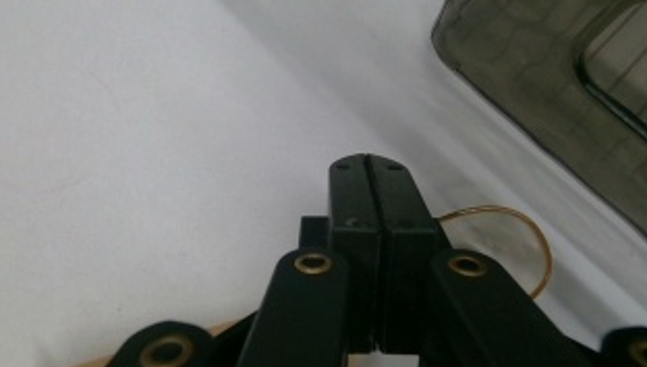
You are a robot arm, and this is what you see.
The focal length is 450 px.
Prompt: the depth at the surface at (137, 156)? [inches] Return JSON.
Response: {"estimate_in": 4.9}

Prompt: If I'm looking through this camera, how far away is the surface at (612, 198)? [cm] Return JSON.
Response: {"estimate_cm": 12.0}

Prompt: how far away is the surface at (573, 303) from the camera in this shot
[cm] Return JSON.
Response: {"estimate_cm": 11.8}

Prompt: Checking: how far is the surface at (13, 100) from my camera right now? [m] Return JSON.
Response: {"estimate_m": 0.129}

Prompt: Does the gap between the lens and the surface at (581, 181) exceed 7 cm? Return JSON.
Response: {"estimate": true}

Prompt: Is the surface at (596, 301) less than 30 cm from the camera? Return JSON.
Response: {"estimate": true}

